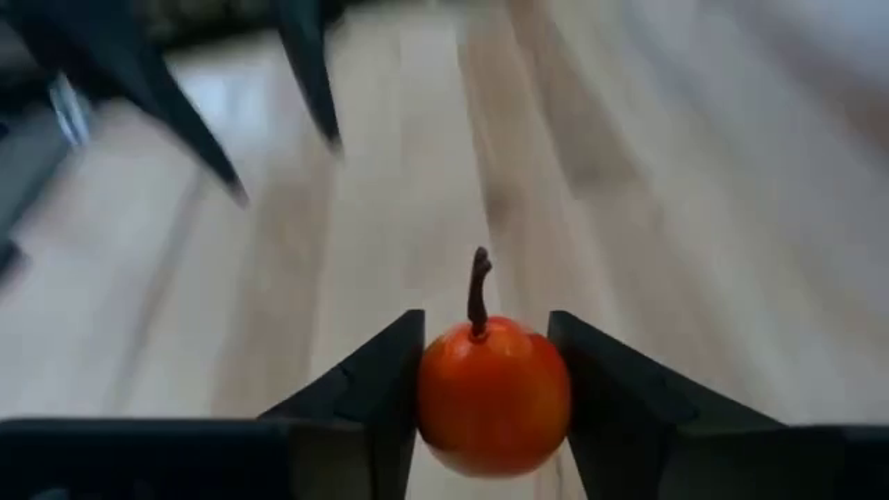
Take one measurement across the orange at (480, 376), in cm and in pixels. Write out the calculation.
True size ≈ 2.7 cm
Opposite edges: (420, 420), (539, 334)
Size in the image = sqrt((539 - 420)^2 + (420 - 334)^2) = 147 px
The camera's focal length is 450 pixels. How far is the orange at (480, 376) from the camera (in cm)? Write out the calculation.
Depth = focal length * true size / size in the image = 450 * 2.7 / 147 = 8.3 cm
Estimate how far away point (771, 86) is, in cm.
23.7
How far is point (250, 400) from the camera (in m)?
0.189
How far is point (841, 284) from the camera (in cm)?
16.6
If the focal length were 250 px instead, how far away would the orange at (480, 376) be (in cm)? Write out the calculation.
Depth = focal length * true size / size in the image = 250 * 2.7 / 147 = 4.6 cm
